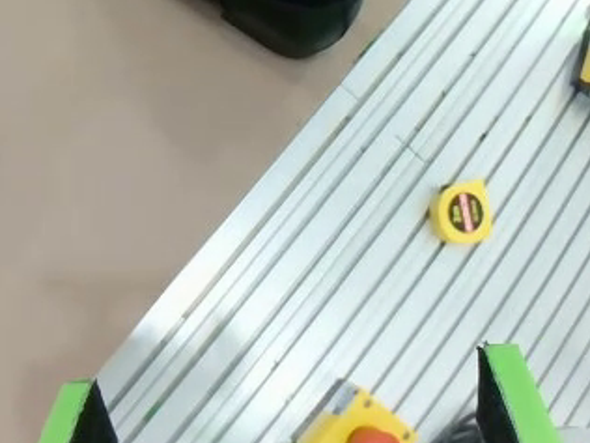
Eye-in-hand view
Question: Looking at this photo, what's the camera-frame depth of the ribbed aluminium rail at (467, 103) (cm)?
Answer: Estimated at 67.4 cm.

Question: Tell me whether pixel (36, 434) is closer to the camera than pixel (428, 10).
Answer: yes

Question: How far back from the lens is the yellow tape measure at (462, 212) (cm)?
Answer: Roughly 64.2 cm.

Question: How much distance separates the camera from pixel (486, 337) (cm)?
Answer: About 66.4 cm from the camera.

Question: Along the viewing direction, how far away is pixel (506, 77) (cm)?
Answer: The camera is 69.0 cm from pixel (506, 77).

